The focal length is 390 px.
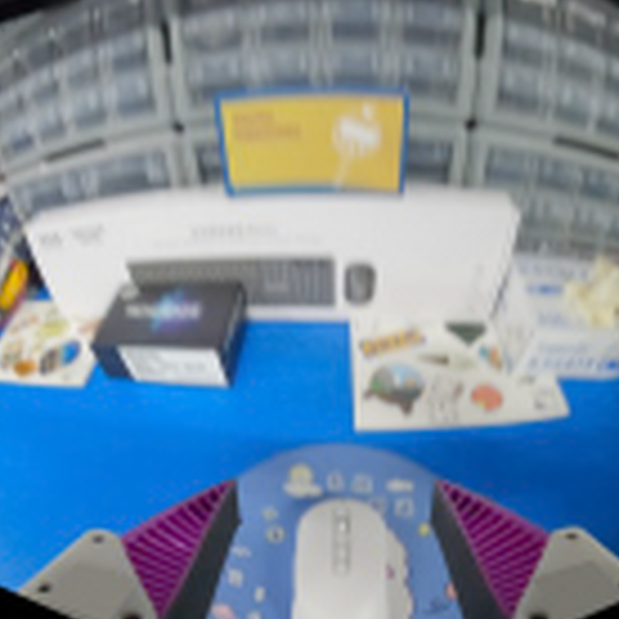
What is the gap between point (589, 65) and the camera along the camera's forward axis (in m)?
0.248

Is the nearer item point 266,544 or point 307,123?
point 266,544

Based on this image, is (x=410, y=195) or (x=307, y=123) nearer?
(x=307, y=123)

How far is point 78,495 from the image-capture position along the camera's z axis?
27.1cm

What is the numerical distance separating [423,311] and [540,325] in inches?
4.99

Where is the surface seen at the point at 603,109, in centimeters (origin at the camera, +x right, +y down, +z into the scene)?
(30.0, -21.7, 27.7)

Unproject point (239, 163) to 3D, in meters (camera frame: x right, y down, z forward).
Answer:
(-0.059, -0.122, 0.309)

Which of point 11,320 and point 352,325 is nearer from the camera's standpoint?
point 352,325

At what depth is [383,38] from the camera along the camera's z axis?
0.281 m

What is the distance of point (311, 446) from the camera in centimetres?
30.6

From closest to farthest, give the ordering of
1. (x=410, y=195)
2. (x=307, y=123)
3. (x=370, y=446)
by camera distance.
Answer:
(x=307, y=123), (x=370, y=446), (x=410, y=195)

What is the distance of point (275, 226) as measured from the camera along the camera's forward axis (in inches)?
13.72

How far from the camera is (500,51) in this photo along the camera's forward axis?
26.7 centimetres

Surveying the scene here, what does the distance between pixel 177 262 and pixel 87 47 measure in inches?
10.59

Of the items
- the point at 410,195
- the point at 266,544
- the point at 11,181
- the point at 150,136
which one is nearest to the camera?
the point at 266,544

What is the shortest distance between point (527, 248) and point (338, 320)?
240 mm

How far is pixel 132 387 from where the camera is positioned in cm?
36.2

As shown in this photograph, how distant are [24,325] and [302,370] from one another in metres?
0.409

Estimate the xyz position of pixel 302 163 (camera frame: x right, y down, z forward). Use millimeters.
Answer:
(-6, -120, 307)

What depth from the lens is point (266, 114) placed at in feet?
0.918

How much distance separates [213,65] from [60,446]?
0.390 m

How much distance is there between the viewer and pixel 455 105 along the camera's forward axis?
12.33 inches

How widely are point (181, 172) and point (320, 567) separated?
0.382 m
